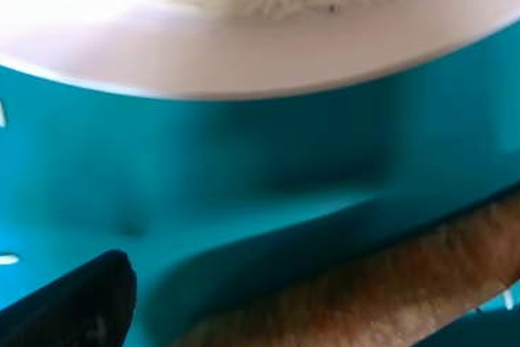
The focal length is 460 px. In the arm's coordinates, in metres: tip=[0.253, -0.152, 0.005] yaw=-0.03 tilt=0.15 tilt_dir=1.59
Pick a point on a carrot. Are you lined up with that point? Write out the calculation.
Carrot: at (348, 318)
Where the gripper would land: (326, 243)
Error right in the image ~ 0.005 m
Error up in the image ~ -0.011 m
Image right, in the arm's axes = (cos(yaw), sin(yaw)) = (cos(-0.03), sin(-0.03)) = (1.000, -0.030)
Image up, in the arm's axes = (-sin(yaw), cos(yaw)) = (0.030, 1.000)
Move = error right * image right + error up * image up = 0.005 * (1.000, -0.030) + (-0.011) * (0.030, 1.000) = (0.005, -0.011) m
Target = tip + move = (0.253, -0.152) + (0.005, -0.011) = (0.258, -0.163) m
Distance to move = sqrt(0.005**2 + (-0.011)**2) = 0.012 m
Lined up (within 0.02 m)? 0.012 < 0.02, so yes
